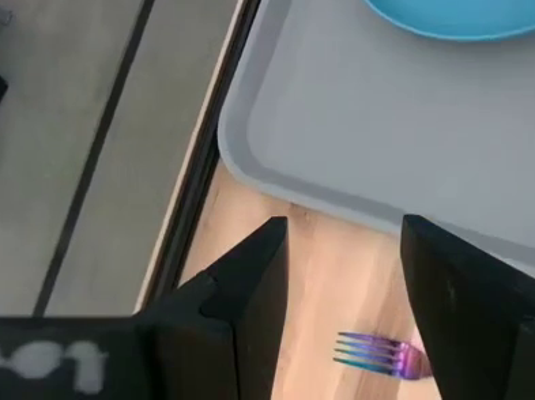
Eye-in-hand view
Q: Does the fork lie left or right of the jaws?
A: Right.
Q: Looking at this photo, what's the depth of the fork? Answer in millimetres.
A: Around 327 millimetres.
